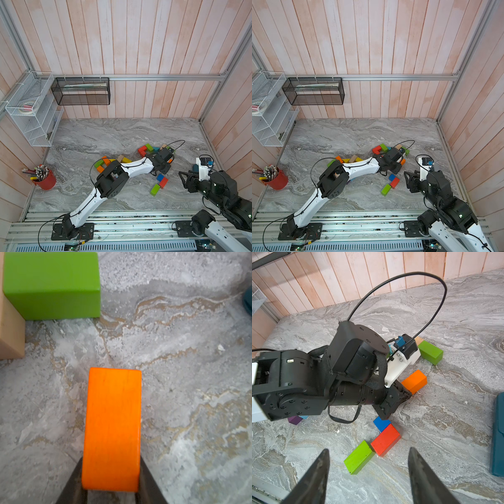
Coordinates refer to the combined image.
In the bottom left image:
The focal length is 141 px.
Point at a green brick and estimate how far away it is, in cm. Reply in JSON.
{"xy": [51, 282], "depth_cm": 8.7}
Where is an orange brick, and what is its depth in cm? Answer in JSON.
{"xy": [112, 428], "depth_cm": 7.7}
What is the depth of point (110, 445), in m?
0.07
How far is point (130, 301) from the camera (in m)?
0.12
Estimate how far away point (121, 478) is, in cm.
7.3
